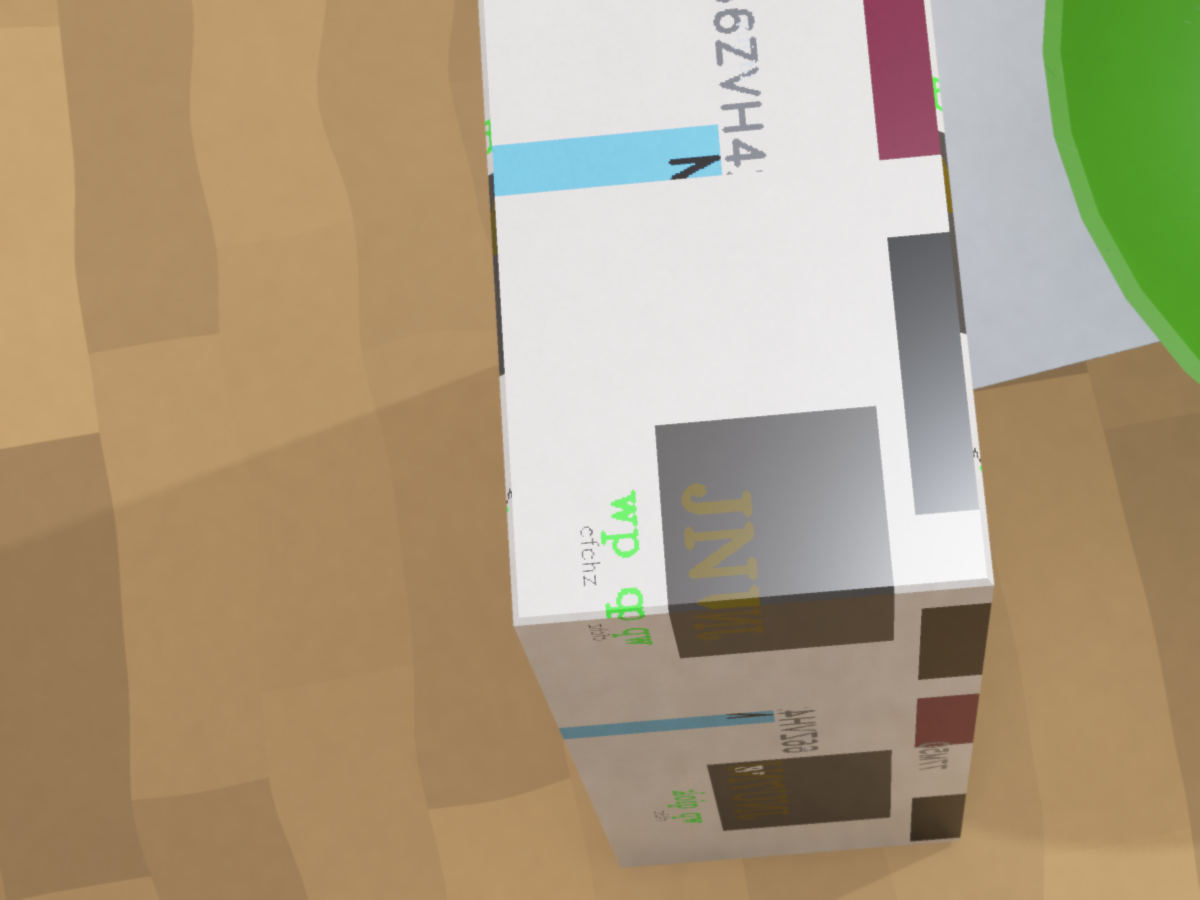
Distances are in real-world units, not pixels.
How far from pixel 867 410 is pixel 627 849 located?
0.508ft

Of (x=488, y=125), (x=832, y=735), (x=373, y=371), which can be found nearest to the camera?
(x=488, y=125)

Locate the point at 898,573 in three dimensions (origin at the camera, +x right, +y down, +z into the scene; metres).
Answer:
(0.036, 0.015, 0.367)

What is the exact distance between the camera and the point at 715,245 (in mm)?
382

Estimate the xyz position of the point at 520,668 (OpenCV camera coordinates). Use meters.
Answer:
(-0.014, 0.039, 0.537)

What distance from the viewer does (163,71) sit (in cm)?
58.0

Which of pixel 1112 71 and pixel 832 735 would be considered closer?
pixel 832 735

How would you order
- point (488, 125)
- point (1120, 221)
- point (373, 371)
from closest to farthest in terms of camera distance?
point (488, 125) < point (1120, 221) < point (373, 371)

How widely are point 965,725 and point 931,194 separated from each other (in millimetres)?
91

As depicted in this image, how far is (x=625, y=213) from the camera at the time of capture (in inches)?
15.15

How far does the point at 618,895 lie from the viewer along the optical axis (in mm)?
523

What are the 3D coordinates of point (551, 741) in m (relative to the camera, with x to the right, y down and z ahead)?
(-0.009, 0.051, 0.532)

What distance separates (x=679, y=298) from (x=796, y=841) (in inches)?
6.18

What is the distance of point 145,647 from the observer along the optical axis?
544 mm

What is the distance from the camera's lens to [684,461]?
0.37 meters

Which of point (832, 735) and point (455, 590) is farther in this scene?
point (455, 590)

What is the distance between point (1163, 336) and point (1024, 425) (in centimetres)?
5.7

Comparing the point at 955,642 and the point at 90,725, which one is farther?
the point at 90,725

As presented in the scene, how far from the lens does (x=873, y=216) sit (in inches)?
15.03

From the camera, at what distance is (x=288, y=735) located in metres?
0.54

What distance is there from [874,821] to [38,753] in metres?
0.15

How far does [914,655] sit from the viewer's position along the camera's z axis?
39.6 centimetres

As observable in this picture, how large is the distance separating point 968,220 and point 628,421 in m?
0.20
